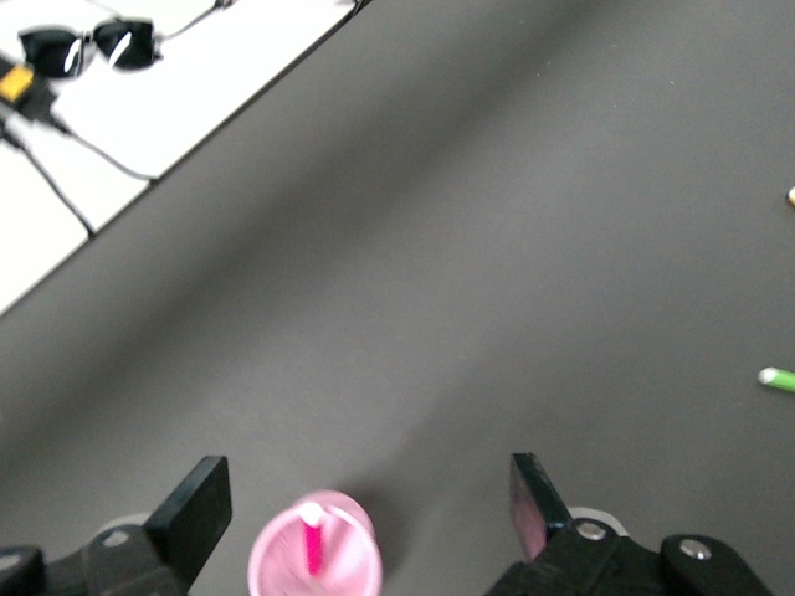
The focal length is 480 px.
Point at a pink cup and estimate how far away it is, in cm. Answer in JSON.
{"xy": [343, 574], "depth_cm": 39.5}
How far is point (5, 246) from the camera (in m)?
0.47
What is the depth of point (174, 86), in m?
0.53
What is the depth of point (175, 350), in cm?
45.8
